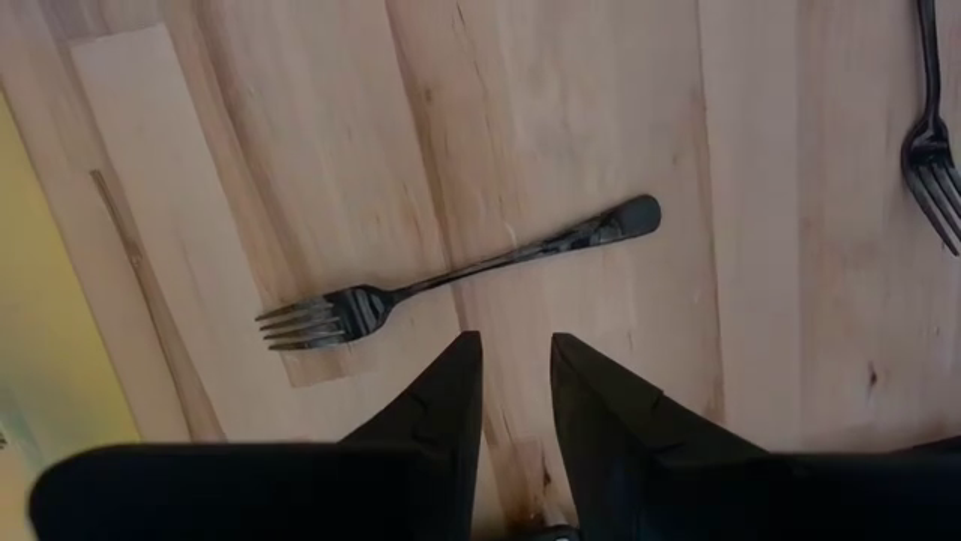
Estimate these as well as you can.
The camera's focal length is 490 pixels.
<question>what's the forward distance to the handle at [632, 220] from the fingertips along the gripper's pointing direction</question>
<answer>5.4 inches</answer>
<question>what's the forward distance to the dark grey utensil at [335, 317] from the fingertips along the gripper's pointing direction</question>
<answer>4.3 inches</answer>
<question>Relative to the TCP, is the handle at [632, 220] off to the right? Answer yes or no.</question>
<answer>Yes</answer>
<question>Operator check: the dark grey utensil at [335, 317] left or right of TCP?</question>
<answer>Left</answer>
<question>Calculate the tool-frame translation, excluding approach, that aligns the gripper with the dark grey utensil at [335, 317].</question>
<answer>Left by 3.1 inches and down by 1.6 inches</answer>
